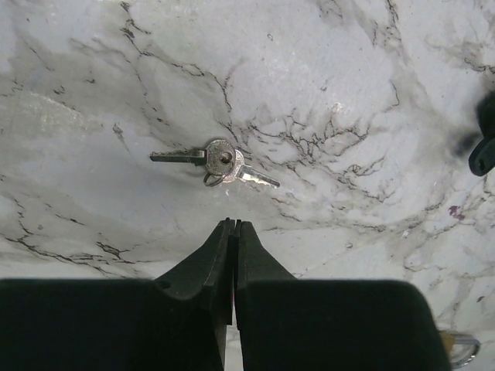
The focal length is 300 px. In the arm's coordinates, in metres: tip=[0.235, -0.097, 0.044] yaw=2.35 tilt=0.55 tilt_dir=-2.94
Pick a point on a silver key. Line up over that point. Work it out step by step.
Silver key: pixel (243, 171)
Spot straight below the gripper: (220, 199)
Gap right in the picture ≈ 0.014 m
Gap up in the picture ≈ 0.016 m
Picture right, in the arm's axes = (cos(yaw), sin(yaw)) = (cos(2.35), sin(2.35)) = (-0.703, 0.711)
Picture up, in the arm's axes = (-sin(yaw), cos(yaw)) = (-0.711, -0.703)
Move = gap right × picture right + gap up × picture up = 0.014 × (-0.703, 0.711) + 0.016 × (-0.711, -0.703) = (-0.021, -0.001) m
New position = tip + move = (0.235, -0.097) + (-0.021, -0.001) = (0.214, -0.098) m
Length of the move = √((-0.021)² + (-0.001)²) = 0.021 m
Lined up before moving (within 0.02 m)? 0.021 ≥ 0.02, so no
